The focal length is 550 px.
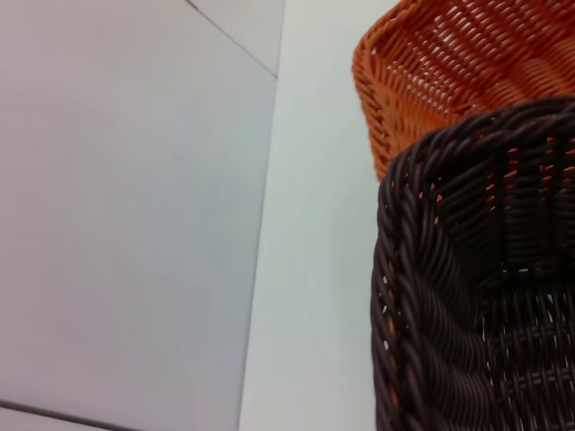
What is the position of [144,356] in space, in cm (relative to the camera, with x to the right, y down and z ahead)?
(-11.2, 11.4, 45.0)

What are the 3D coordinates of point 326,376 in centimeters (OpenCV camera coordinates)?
(3.9, 13.7, 47.4)

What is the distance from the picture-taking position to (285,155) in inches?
24.34

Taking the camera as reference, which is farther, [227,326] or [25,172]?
[227,326]

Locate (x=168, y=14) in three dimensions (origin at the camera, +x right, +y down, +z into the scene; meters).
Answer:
(-0.110, -0.197, 0.535)

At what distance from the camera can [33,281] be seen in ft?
1.265

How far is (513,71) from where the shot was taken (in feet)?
1.466

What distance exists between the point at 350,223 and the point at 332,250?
0.104ft

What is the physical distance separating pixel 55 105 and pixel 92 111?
0.103ft

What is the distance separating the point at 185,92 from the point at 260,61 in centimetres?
14.7

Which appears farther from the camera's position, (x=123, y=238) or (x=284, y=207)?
(x=284, y=207)

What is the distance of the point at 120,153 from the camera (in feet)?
1.515

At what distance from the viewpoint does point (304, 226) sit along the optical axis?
1.840 feet

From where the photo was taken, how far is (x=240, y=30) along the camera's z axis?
627 millimetres

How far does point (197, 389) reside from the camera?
0.497 m

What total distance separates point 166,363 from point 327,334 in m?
0.143

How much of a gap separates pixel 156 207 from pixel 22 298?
5.53 inches

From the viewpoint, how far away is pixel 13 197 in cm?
38.4

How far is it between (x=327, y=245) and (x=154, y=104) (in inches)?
8.27

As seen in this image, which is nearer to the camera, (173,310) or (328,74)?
(173,310)

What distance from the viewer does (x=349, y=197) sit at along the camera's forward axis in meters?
0.534
